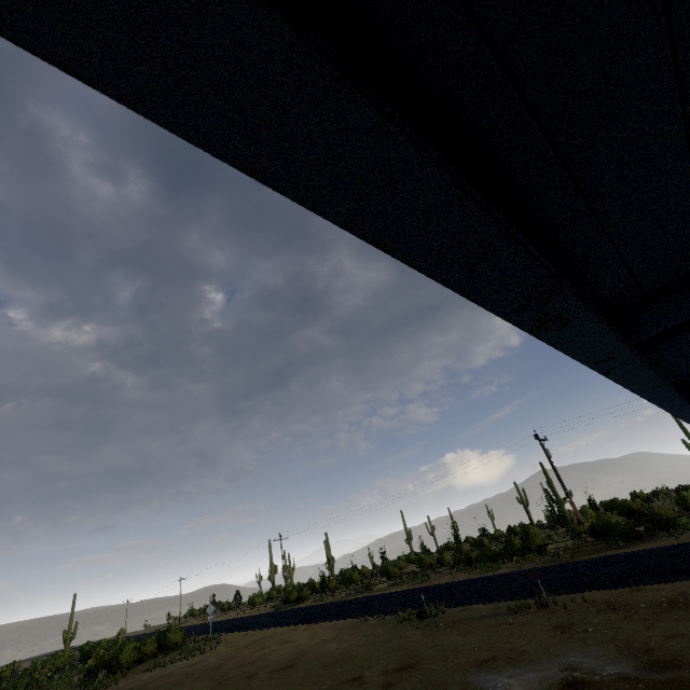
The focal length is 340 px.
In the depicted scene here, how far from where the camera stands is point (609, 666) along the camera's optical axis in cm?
769

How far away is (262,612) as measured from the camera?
45031 millimetres

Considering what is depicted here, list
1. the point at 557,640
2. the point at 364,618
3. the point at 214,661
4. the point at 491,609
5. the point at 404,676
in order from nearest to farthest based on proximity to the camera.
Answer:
1. the point at 557,640
2. the point at 404,676
3. the point at 491,609
4. the point at 364,618
5. the point at 214,661

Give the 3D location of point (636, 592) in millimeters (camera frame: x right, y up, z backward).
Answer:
(9939, -8433, -11758)

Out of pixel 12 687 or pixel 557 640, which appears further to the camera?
pixel 12 687

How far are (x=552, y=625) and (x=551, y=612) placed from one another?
1299mm

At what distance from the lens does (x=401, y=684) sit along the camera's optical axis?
32.7ft

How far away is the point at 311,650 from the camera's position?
1688 cm

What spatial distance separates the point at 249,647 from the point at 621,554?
2292 centimetres

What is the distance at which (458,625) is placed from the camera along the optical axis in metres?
13.8

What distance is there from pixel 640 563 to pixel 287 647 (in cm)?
1817

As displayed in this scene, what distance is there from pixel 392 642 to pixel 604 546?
16507mm

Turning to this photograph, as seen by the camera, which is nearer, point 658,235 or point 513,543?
point 658,235

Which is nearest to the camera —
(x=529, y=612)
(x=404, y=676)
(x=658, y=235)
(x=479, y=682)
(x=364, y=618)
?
(x=658, y=235)

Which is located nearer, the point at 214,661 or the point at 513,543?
the point at 214,661

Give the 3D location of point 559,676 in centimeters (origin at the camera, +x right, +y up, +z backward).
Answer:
(488, -757, -788)

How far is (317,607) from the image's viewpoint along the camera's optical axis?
3284cm

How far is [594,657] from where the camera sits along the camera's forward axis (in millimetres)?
8297

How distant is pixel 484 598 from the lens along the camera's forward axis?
1681 centimetres

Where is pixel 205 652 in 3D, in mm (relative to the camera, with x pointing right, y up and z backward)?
(-10111, -22291, -24984)

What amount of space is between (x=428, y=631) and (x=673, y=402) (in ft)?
50.7

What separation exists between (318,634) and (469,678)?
14.2 meters

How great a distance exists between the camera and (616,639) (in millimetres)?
8859
